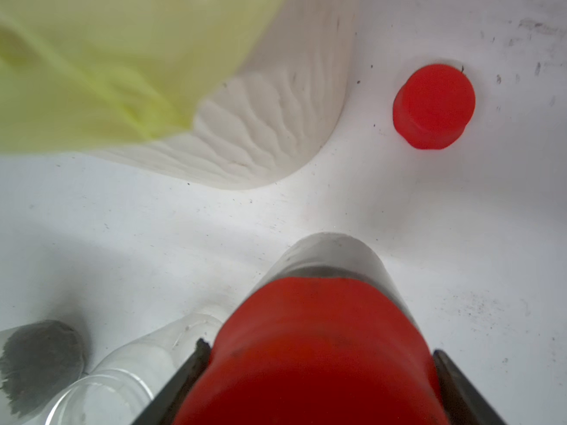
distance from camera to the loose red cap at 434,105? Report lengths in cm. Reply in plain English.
The distance from the camera to the loose red cap at 434,105 is 26.2 cm.

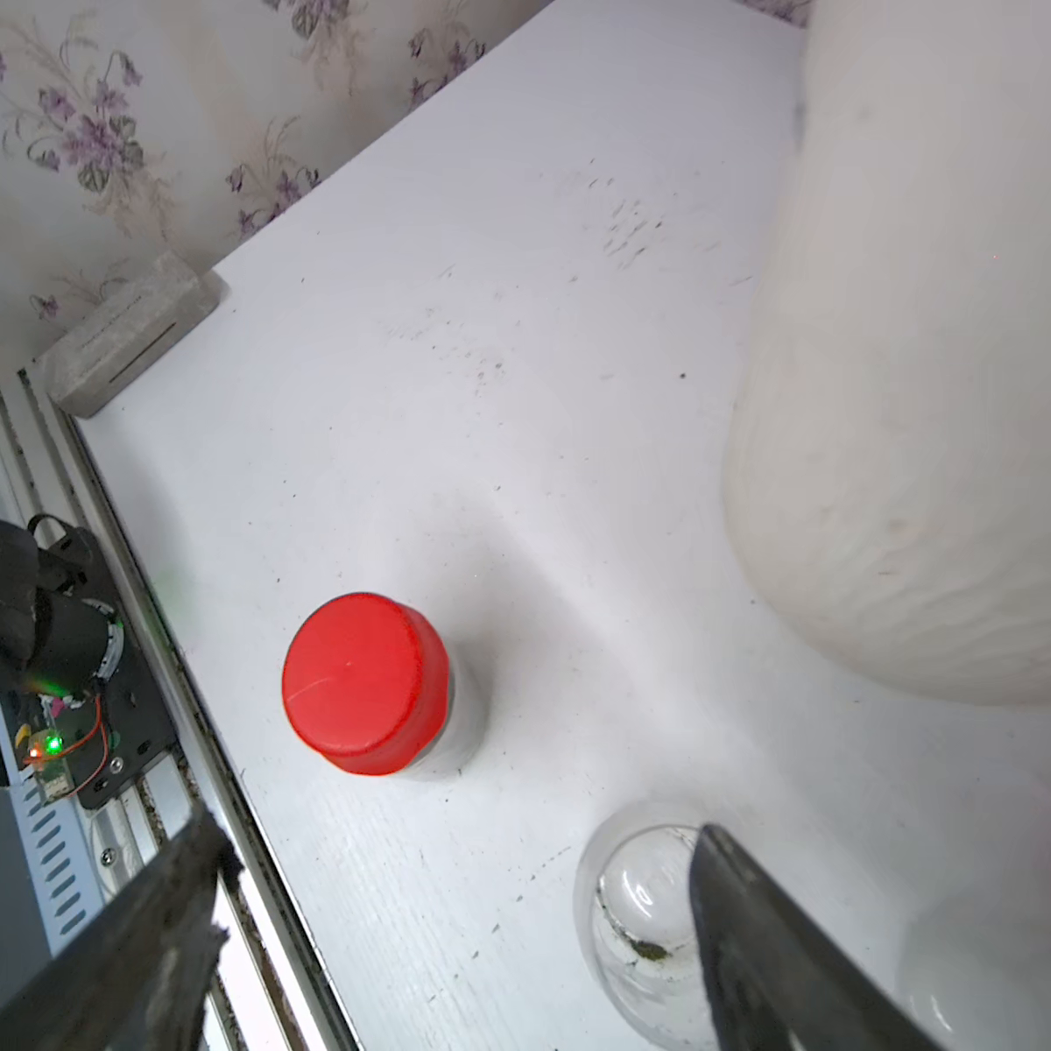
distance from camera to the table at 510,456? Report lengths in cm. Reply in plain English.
The distance from the camera to the table at 510,456 is 41.9 cm.

